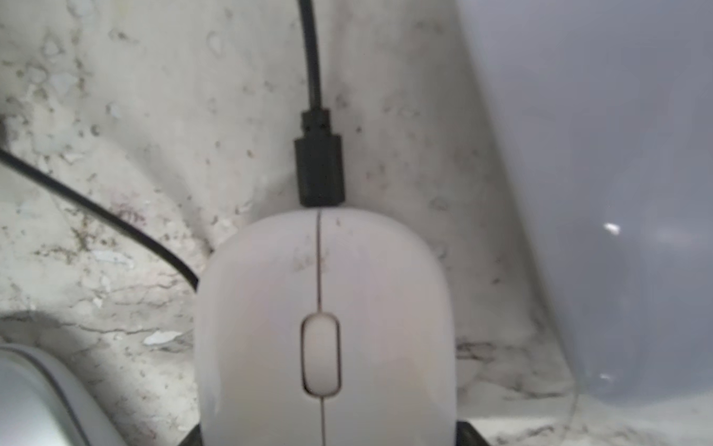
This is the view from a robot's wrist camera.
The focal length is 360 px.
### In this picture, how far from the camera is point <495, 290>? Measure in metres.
0.090 metres

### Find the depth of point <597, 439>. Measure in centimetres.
10.6 centimetres

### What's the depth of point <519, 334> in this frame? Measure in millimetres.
94 millimetres

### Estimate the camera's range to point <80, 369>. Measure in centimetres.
10.2 centimetres

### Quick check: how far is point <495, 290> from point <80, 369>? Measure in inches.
4.9 inches

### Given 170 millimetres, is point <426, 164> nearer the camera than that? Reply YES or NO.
YES

